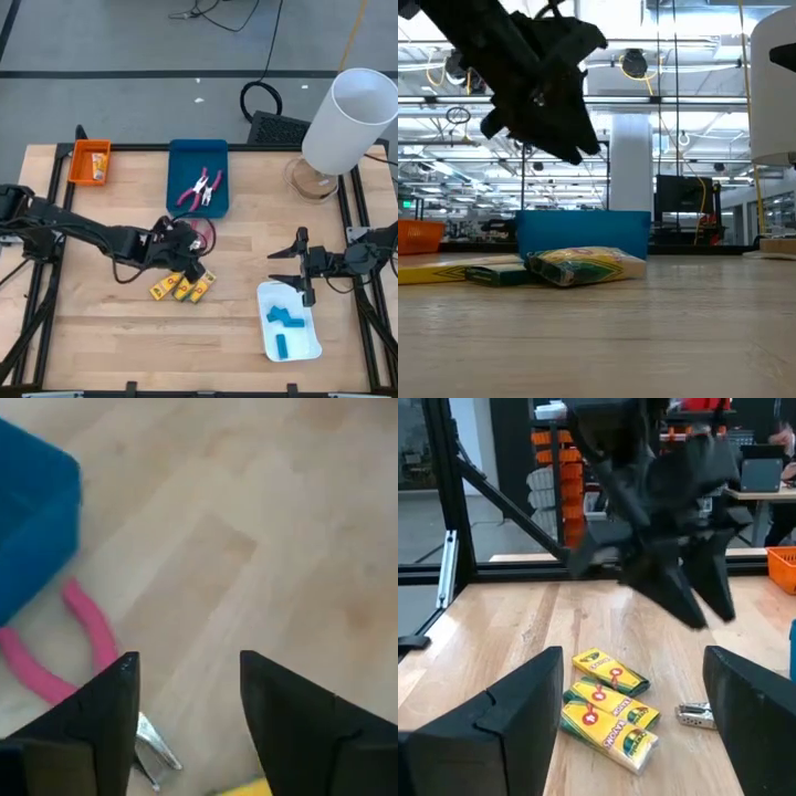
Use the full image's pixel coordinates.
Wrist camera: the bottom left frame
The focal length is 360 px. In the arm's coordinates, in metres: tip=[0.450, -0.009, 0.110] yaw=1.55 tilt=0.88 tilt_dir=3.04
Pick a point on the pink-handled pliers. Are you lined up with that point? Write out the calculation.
Pink-handled pliers: pixel (33, 670)
Spot straight below the gripper: (154, 730)
Offset right in the picture ≈ -0.071 m
Offset up in the picture ≈ 0.032 m
Picture right, in the arm's axes = (cos(yaw), sin(yaw)) = (cos(1.55), sin(1.55)) = (0.021, 1.000)
Picture up, in the arm's axes = (-sin(yaw), cos(yaw)) = (-1.000, 0.021)
Move = offset right × picture right + offset up × picture up = -0.071 × (0.021, 1.000) + 0.032 × (-1.000, 0.021) = (-0.033, -0.070) m
Goal = tip + move = (0.450, -0.009) + (-0.033, -0.070) = (0.417, -0.079) m
Length of the move = √((-0.033)² + (-0.070)²) = 0.077 m
Lined up (within 0.02 m)? 0.077 ≥ 0.02, so no
